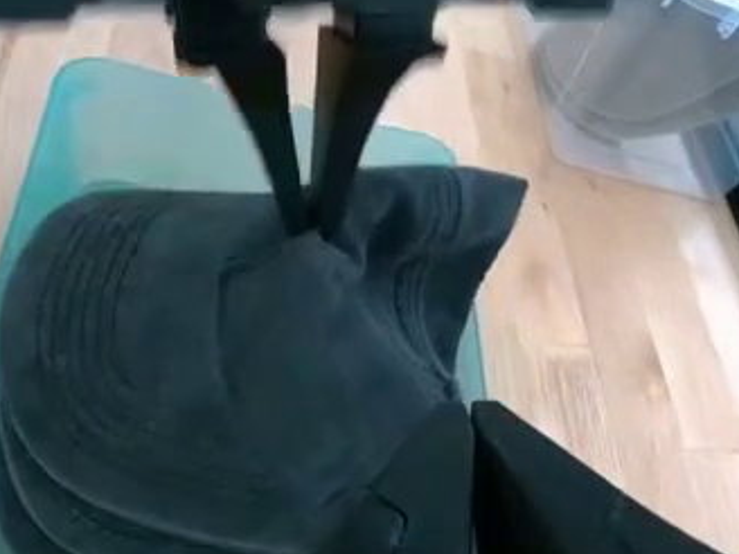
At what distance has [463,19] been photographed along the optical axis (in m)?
0.569

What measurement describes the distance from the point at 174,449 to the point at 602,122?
1.256 feet

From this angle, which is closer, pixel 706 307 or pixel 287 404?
pixel 287 404

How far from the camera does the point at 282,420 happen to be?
0.230 meters

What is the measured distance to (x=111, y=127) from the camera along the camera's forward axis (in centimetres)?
35.5

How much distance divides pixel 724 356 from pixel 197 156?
0.335 meters

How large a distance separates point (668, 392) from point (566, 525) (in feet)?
1.251

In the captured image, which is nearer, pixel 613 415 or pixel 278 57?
pixel 278 57

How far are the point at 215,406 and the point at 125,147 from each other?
0.178 meters

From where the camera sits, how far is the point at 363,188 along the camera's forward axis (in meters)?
0.270

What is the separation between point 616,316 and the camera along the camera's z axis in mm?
434

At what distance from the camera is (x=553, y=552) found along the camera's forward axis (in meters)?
0.063

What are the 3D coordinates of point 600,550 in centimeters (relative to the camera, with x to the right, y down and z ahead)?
(2.0, 2.4, 6.1)

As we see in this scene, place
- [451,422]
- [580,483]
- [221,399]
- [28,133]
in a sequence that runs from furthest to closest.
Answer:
[28,133] > [221,399] > [451,422] > [580,483]

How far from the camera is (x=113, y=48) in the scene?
1.391ft

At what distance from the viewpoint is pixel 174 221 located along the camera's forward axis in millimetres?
259

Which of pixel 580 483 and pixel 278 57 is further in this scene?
pixel 278 57

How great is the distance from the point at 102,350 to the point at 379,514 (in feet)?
0.635

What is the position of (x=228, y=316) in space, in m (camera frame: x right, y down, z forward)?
(-0.046, 0.013, 0.243)

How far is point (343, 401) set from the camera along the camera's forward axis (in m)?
0.229

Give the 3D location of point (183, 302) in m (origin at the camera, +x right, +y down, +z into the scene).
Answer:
(-0.062, 0.009, 0.246)

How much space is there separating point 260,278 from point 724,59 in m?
0.332

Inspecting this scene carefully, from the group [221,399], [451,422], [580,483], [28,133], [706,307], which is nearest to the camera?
[580,483]
